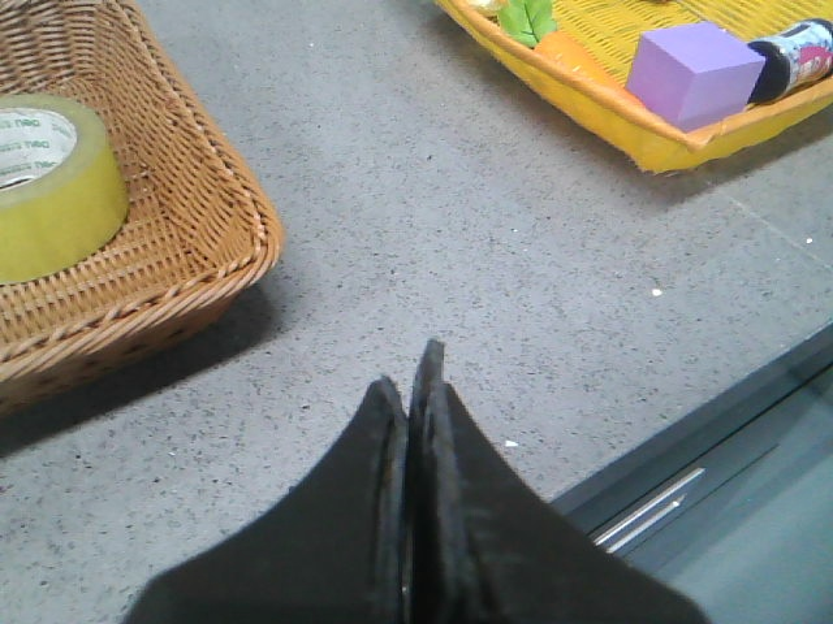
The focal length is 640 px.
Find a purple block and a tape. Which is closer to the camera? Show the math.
Purple block: at (695, 72), depth ≈ 41.0 cm
Tape: at (61, 185), depth ≈ 32.6 cm
Compare the depths: 32.6 < 41.0
Closer: tape
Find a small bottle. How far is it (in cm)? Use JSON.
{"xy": [797, 52], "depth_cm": 47.2}
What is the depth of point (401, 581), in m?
0.08
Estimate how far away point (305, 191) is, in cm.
42.9
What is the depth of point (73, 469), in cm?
29.2
